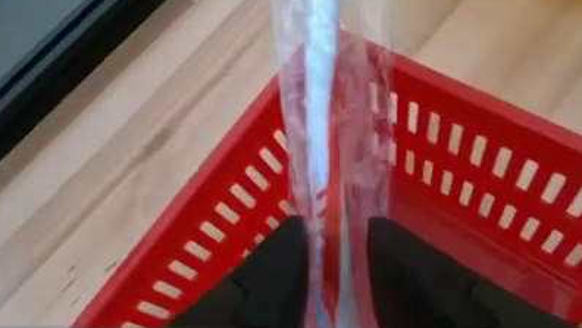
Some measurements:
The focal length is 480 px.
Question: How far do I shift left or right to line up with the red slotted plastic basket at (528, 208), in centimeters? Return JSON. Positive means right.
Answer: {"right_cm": 5.5}

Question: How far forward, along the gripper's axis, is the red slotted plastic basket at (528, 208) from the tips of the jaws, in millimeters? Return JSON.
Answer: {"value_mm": 23}

